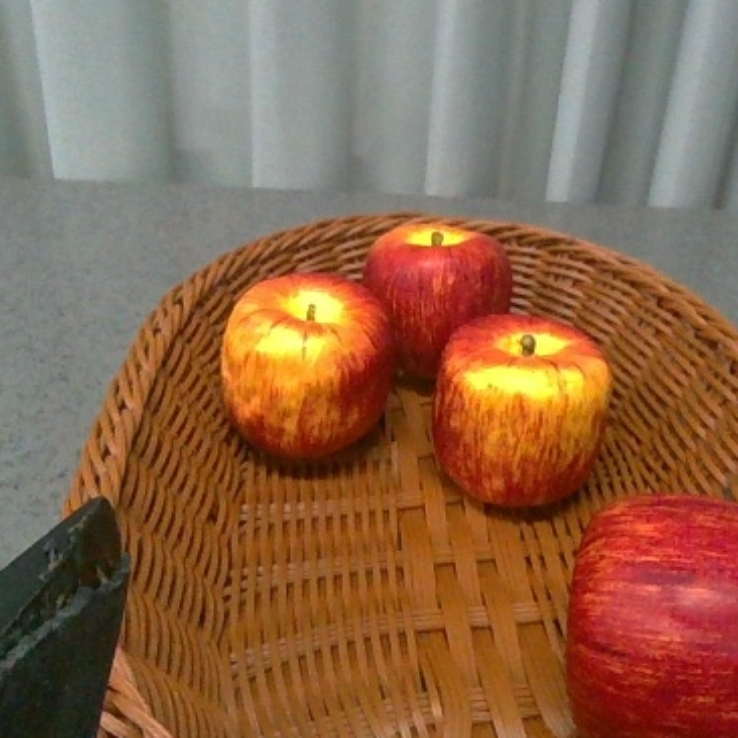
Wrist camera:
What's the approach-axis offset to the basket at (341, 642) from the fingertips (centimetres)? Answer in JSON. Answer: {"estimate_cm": 9.4}
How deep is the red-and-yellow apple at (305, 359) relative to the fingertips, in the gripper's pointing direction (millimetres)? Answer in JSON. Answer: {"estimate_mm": 172}
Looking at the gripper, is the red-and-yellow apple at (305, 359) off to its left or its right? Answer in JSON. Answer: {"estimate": "left"}
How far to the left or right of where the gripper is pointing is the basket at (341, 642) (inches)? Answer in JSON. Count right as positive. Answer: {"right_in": -0.7}
